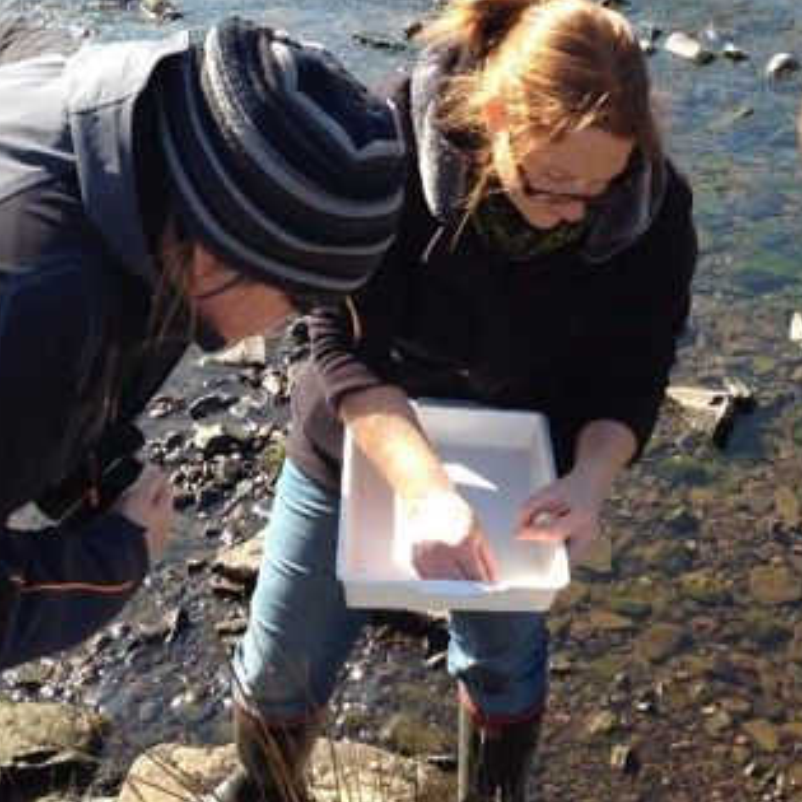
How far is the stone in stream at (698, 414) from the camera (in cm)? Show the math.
Opposite edges: (665, 404), (735, 404)
Physical span ≈ 26.9 cm
Span in pixels = 735 − 665 = 70 px
Focal length ≈ 1440 px
Depth = focal length × physical span / span in pixels = 1440 × 26.9 / 70 = 553.4 cm
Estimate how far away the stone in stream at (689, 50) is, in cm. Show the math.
Opposite edges: (664, 39), (714, 58)
Physical span ≈ 33.8 cm
Span in pixels = √((714 − 664)² + (58 − 39)²) = 53 px
Depth = focal length × physical span / span in pixels = 1440 × 33.8 / 53 = 918.3 cm
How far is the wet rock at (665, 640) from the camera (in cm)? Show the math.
Opposite edges: (635, 642), (689, 642)
Physical span ≈ 16.6 cm
Span in pixels = 689 − 635 = 54 px
Depth = focal length × physical span / span in pixels = 1440 × 16.6 / 54 = 442.7 cm
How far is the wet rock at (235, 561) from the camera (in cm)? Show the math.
Opposite edges: (249, 537), (249, 587)
Physical span ≈ 15.9 cm
Span in pixels = 587 − 537 = 50 px
Depth = focal length × physical span / span in pixels = 1440 × 15.9 / 50 = 457.9 cm
